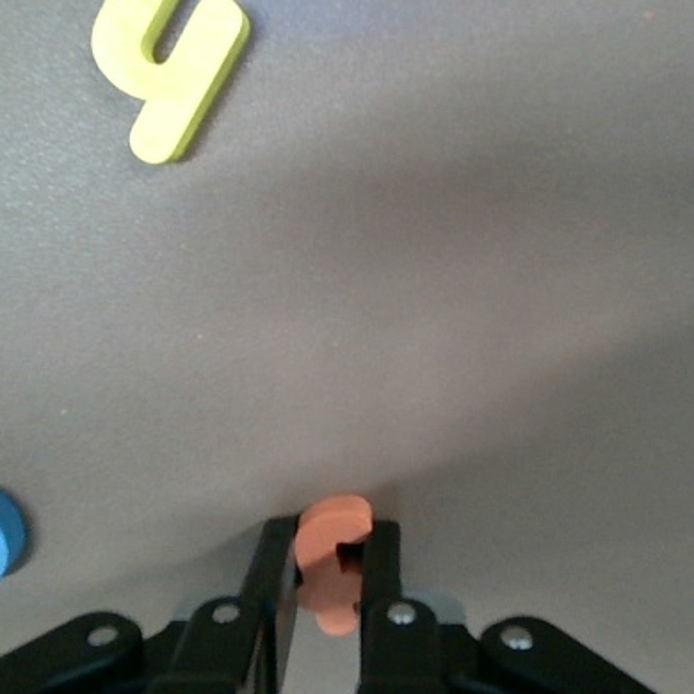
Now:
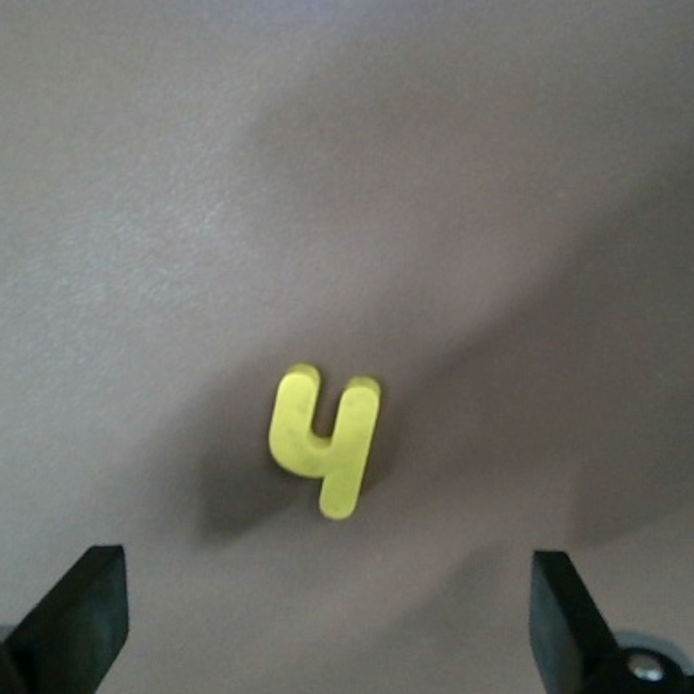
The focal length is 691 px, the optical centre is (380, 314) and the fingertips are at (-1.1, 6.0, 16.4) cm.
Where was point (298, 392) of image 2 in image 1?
out of view
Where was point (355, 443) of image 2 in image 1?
[195, 72]
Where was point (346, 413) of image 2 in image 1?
[194, 28]
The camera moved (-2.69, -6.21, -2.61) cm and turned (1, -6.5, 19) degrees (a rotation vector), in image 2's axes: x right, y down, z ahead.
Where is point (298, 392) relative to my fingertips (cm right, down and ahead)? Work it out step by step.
In image 1: out of view, so can't triangulate
Depth by eye ≈ 15.7 cm
Right of the camera = (x - centre x) * depth / focal length = (298 - 380) * 15.7 / 691 = -1.9 cm
Down from the camera = (y - centre y) * depth / focal length = (392 - 314) * 15.7 / 691 = 1.8 cm
From the fingertips = (right, down, depth) - fingertips = (-1.9, 1.8, 15.7) - (-1.1, 6.0, 16.4) = (-0.8, -4.2, -0.7) cm
Would the fingertips close on that exact spot? no
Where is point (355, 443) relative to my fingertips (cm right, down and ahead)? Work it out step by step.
In image 1: (195, 72)
Lens distortion: small
Corrected for the turn = (195, 72) rotated by (-1, 6.5, -19) degrees = (213, 150)
Parallax in y = 150 - 443 = -293 px
Pixels from centre = 150 - 314 = -164 px
Depth = (focal length * move down - pixels from centre * move ahead) / parallax = (691 * (-6.21) - (-164) * (-2.61)) / (-293) = (-4291.11 - 428.04) / (-293) = -4719.15 / (-293) = 16.1 cm
Right of the camera = (x - centre x) * depth / focal length = (355 - 380) * 16.1 / 691 = -0.6 cm
Down from the camera = (y - centre y) * depth / focal length = (443 - 314) * 16.1 / 691 = 3.0 cm
From the fingertips = (right, down, depth) - fingertips = (-0.6, 3.0, 16.1) - (-1.1, 6.0, 16.4) = (0.5, -3.0, -0.3) cm
Would the fingertips close on that exact spot? no
